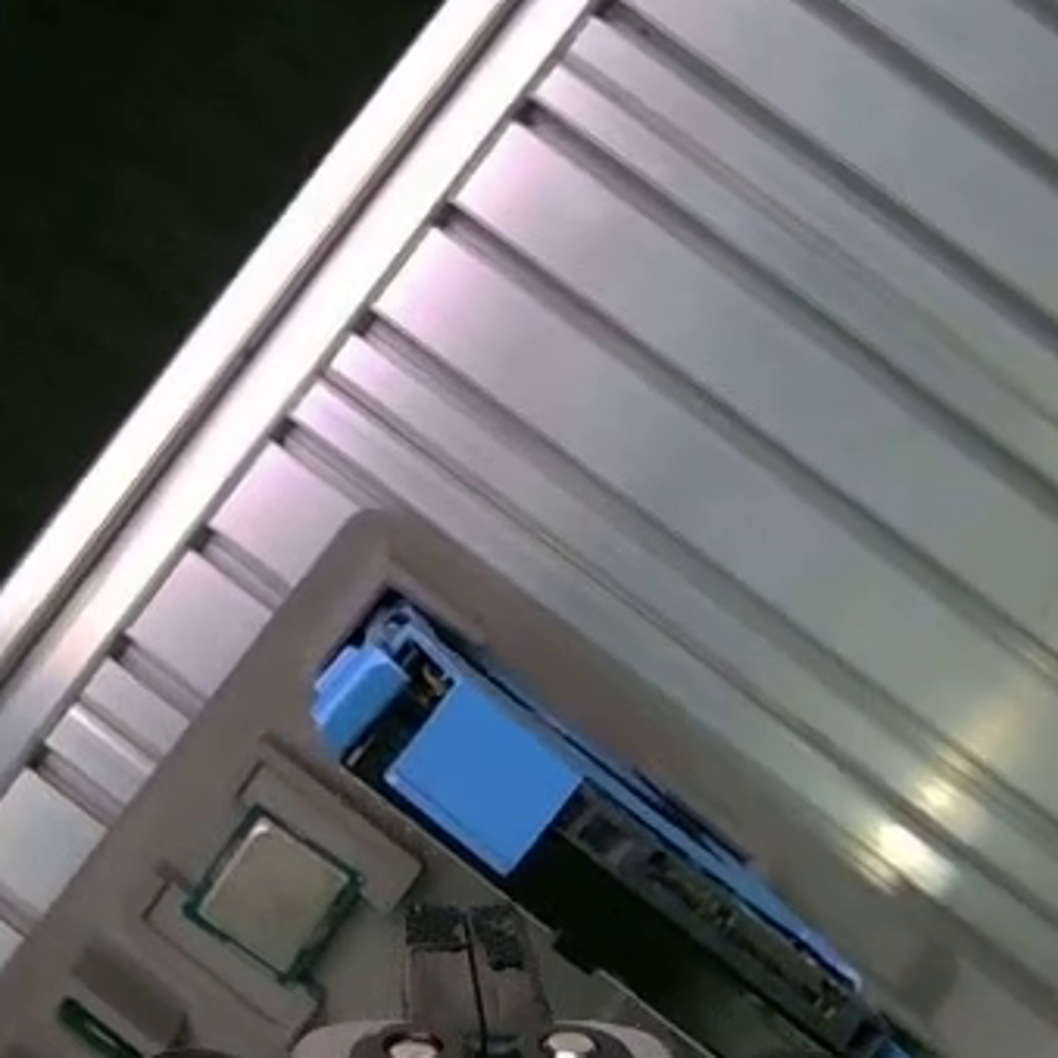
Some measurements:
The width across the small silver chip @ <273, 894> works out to 3.7 centimetres.
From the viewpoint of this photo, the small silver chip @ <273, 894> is 33.6 centimetres away.
